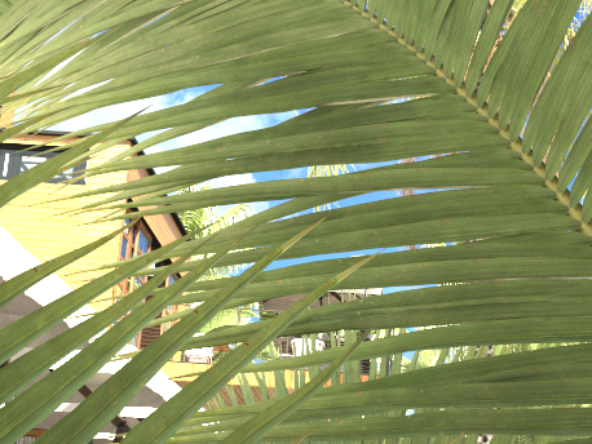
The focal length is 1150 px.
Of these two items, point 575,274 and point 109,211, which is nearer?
point 575,274

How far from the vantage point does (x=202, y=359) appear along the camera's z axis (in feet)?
70.0

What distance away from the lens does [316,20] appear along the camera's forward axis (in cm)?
106

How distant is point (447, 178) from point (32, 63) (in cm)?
69

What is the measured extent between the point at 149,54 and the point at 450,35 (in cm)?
32

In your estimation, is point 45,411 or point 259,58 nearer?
point 45,411

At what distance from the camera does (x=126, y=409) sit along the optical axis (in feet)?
38.6

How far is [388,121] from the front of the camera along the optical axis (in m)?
0.88

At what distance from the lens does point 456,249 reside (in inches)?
29.5

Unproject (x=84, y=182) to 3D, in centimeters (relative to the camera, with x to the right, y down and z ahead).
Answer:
(-365, -67, 2005)

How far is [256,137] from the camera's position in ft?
2.95

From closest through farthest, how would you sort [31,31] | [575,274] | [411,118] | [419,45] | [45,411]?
[45,411] < [575,274] < [411,118] < [419,45] < [31,31]

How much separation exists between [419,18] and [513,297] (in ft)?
1.13

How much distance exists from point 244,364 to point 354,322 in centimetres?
27

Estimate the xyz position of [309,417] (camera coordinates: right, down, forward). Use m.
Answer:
(0.01, 0.12, 0.69)

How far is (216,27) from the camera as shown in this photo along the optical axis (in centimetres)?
111

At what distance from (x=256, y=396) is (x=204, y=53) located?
19683mm

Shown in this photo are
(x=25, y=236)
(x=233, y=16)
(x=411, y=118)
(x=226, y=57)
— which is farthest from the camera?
(x=25, y=236)

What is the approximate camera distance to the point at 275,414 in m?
0.47

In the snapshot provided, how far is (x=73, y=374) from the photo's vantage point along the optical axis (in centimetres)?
45

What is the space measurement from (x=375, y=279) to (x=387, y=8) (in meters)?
0.36

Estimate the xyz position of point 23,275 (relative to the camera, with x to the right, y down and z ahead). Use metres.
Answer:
(-0.13, 0.03, 0.54)
